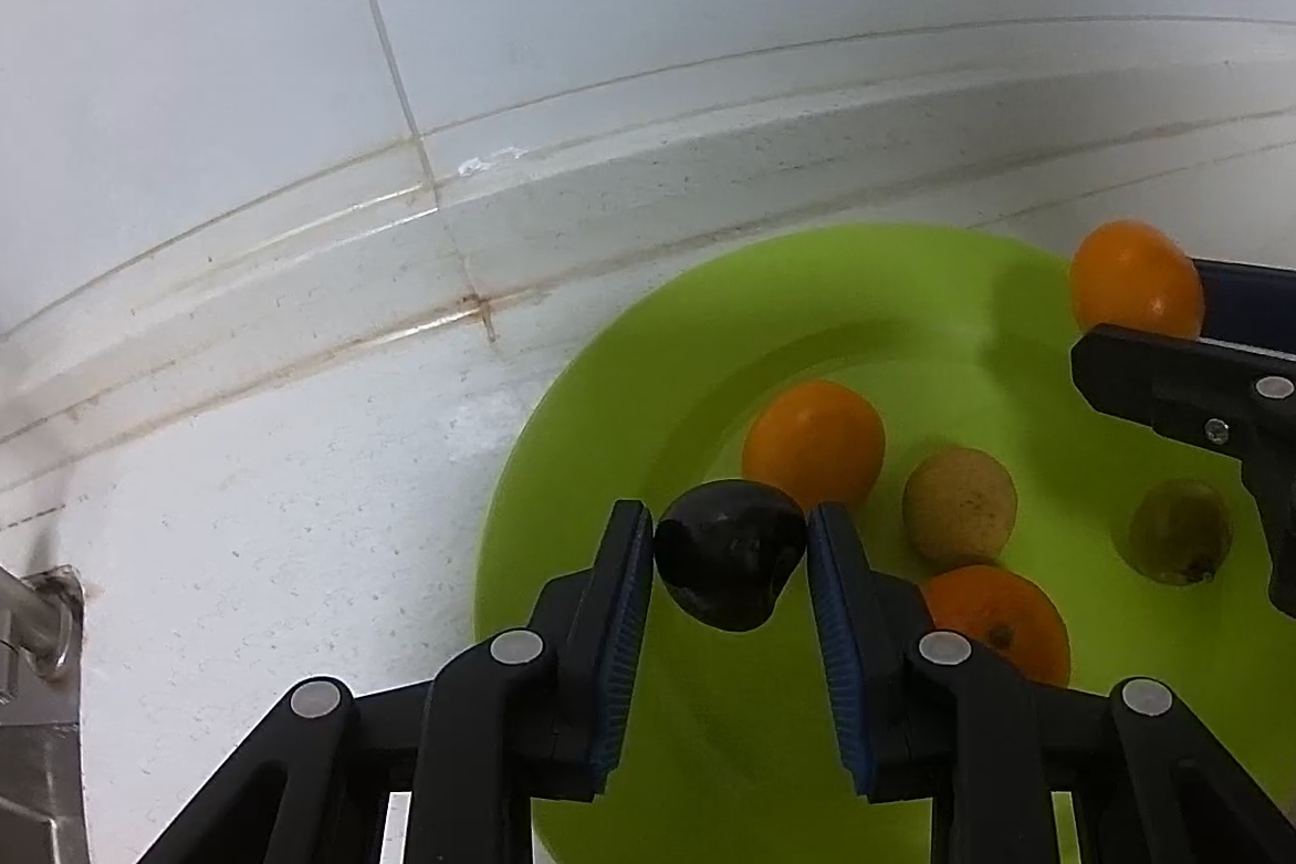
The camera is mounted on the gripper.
**Question:** If things can only be pushed rightward in the camera's view, which of the tan round fruit at <960, 508> or the dark purple fruit at <730, 566> should be pushed to widen the gap between them?
**Answer:** The tan round fruit

**Question:** An arm moving in from the image's right side grabs the first object it reaches horizontally. Which is it, the tan round fruit at <960, 508> or the dark purple fruit at <730, 566>?
**Answer:** The tan round fruit

**Question:** Which side should I shove the greenish fruit at <1181, 530> from, left or right, so it slides out of the frame across the more distant side edge?
**Answer:** Right

